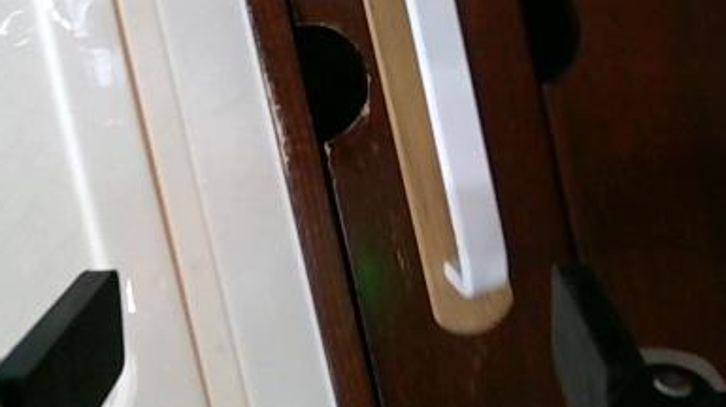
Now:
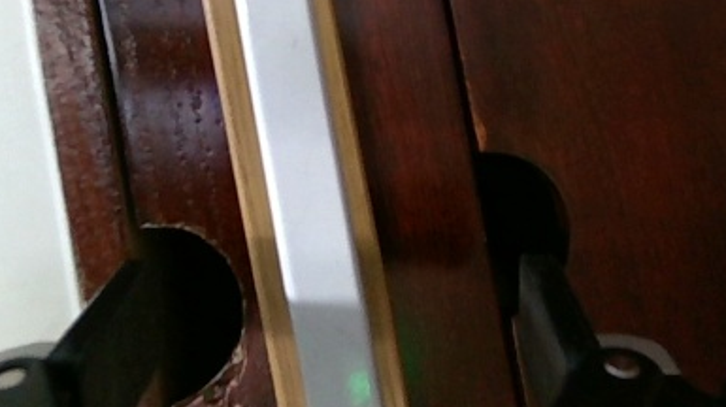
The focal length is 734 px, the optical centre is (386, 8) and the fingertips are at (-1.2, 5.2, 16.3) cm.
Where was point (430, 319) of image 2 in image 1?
[491, 84]
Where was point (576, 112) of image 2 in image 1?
out of view
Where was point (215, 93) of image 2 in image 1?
out of view
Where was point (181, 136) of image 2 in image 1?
out of view
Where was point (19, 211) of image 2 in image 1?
[218, 14]
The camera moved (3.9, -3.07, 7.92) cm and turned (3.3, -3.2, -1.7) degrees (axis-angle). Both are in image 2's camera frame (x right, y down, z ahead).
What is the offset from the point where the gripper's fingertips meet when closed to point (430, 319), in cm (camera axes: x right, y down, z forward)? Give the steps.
Same point in image 1: (491, 84)
Lens distortion: small
Corrected for the turn = (491, 84) rotated by (-3.3, 3.2, 1.7) degrees = (531, 132)
Disparity in y = 132 − 319 = -187 px
Pixels from centre = 132 − 8 = 124 px
Depth = (focal length × move down − pixels from centre × move ahead) / disparity = (734 × (-3.07) − 124 × 7.92) / (-187) = (-2253.38 − 982.08) / (-187) = -3235.46 / (-187) = 17.3 cm
Right of the camera = (x − centre x) × depth / focal length = (430 − 386) × 17.3 / 734 = 1.0 cm
Down from the camera = (y − centre y) × depth / focal length = (319 − 8) × 17.3 / 734 = 7.3 cm
From the fingertips = (right, down, depth) − fingertips = (1.0, 7.3, 17.3) − (-1.2, 5.2, 16.3) = (2.2, 2.1, 1.0) cm
Would closing now pinch that exact spot? no
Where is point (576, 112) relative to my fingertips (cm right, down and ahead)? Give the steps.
Same point in image 1: out of view, so can't triangulate
Estimated depth ≈ 18.0 cm
Right of the camera = (x − centre x) × depth / focal length = (576 − 386) × 18.0 / 734 = 4.7 cm
Down from the camera = (y − centre y) × depth / focal length = (112 − 8) × 18.0 / 734 = 2.6 cm
From the fingertips = (right, down, depth) − fingertips = (4.7, 2.6, 18.0) − (-1.2, 5.2, 16.3) = (5.9, -2.6, 1.7) cm
Would closing now pinch that exact spot? no
